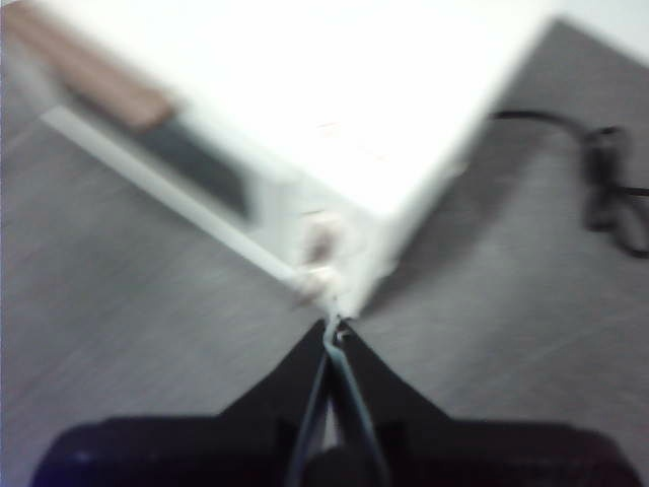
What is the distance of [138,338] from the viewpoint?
1.260 ft

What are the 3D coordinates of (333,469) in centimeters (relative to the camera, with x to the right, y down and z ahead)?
(0.0, 4.7, 9.5)

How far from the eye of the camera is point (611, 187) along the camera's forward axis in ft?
1.504

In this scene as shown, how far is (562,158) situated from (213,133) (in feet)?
1.310

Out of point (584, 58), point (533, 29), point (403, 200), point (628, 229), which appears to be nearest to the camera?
point (403, 200)

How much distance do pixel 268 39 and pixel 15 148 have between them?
0.333 m

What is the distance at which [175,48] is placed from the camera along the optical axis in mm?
250

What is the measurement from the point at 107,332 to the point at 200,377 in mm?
87

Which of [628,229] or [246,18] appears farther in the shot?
[628,229]

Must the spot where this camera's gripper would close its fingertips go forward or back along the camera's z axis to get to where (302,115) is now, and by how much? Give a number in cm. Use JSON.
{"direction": "forward", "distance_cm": 10.7}

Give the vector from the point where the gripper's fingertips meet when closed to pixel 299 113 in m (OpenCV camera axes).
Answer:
(-0.017, -0.094, 0.107)

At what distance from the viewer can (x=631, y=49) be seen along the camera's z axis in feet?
1.919

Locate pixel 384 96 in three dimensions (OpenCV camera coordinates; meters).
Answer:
(0.029, -0.080, 0.252)

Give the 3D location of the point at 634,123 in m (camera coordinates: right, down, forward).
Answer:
(0.349, -0.138, 0.531)

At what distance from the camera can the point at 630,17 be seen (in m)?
0.567

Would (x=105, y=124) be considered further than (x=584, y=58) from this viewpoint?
No

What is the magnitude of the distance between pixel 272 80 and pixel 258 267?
208 mm

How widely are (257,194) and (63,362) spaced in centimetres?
22.7

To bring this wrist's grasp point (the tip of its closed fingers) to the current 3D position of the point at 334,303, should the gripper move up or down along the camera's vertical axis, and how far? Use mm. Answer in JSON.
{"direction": "down", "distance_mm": 23}

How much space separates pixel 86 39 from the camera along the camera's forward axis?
26.1cm

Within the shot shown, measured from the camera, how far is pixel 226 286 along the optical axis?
410mm

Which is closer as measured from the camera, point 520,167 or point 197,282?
point 197,282

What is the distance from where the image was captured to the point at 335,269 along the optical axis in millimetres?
306

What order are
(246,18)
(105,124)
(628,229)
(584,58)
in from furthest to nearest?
(584,58), (628,229), (105,124), (246,18)

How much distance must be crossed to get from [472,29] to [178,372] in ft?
1.085

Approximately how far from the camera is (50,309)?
38.7 centimetres

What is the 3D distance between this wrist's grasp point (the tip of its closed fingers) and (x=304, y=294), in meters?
0.204
